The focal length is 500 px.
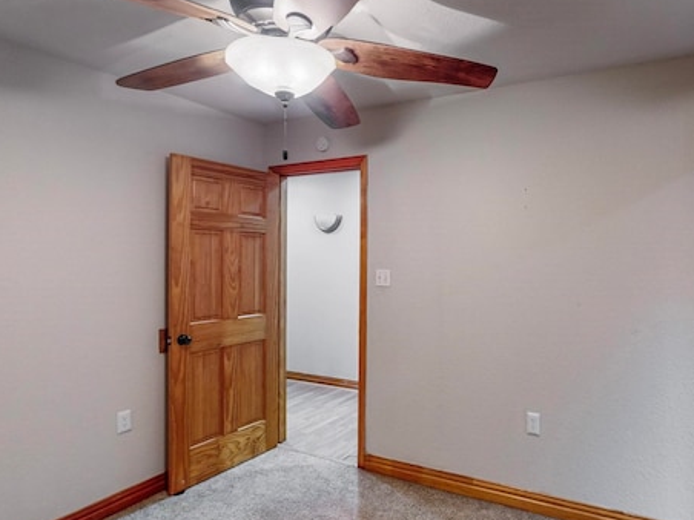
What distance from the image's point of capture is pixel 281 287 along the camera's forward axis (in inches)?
143

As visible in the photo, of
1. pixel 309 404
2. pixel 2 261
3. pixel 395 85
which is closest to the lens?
pixel 2 261

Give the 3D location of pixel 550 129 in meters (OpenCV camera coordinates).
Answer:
(1.08, -0.69, 2.58)

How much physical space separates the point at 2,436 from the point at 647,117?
10.8 feet

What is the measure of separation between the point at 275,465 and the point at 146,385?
100cm

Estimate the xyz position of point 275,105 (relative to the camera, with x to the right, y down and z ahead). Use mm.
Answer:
(-438, -958, 3063)

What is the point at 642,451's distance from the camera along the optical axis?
236 centimetres

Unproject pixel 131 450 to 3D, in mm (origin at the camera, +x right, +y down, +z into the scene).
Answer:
(-1176, 1039, 2754)

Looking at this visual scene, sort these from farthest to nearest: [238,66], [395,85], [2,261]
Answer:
[395,85] → [2,261] → [238,66]

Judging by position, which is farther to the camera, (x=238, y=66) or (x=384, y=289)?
(x=384, y=289)

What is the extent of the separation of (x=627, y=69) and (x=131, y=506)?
3411mm

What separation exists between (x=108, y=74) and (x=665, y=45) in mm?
2674

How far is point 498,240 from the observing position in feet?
8.95

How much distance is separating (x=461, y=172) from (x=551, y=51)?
804mm

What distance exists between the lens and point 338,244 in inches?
203

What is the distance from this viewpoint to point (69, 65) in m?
2.44

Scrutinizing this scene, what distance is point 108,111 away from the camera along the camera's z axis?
2.61m

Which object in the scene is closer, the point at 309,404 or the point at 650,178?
the point at 650,178

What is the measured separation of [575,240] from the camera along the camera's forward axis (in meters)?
2.53

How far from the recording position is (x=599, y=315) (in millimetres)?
2461

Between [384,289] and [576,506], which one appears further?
[384,289]

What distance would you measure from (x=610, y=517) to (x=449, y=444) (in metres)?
0.86

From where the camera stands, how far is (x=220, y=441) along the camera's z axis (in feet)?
10.3
